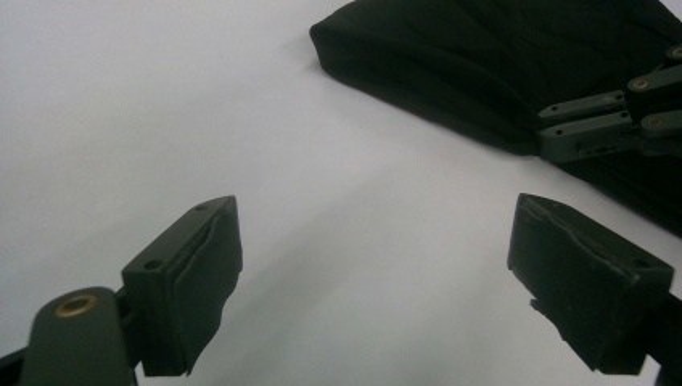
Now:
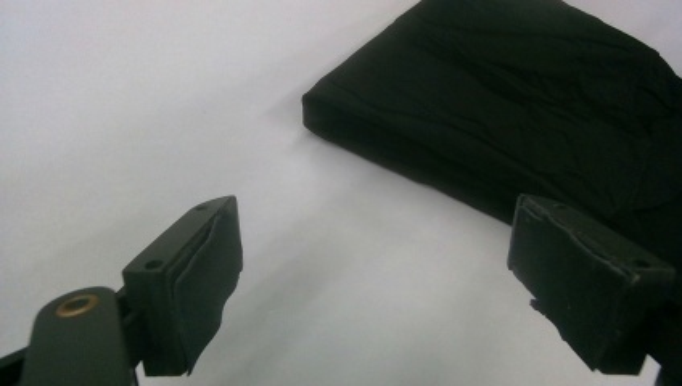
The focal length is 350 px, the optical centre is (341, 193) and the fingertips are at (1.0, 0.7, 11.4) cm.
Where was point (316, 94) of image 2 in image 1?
[326, 25]
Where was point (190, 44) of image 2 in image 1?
out of view
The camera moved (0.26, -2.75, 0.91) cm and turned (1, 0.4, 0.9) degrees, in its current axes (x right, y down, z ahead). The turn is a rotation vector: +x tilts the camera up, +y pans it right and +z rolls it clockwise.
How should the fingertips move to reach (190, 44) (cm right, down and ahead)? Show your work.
Same point in image 1: out of view, so can't triangulate
Depth ≈ 19.4 cm
Right of the camera = (x − centre x) × depth ÷ focal length = (190 − 341) × 19.4 ÷ 350 = -8.4 cm
Down from the camera = (y − centre y) × depth ÷ focal length = (44 − 193) × 19.4 ÷ 350 = -8.3 cm
Offset = (right, down, depth) − fingertips = (-8.4, -8.3, 19.4) − (1.0, 0.7, 11.4) = (-9.4, -9.0, 8.0) cm
Would the fingertips close on that exact spot? no
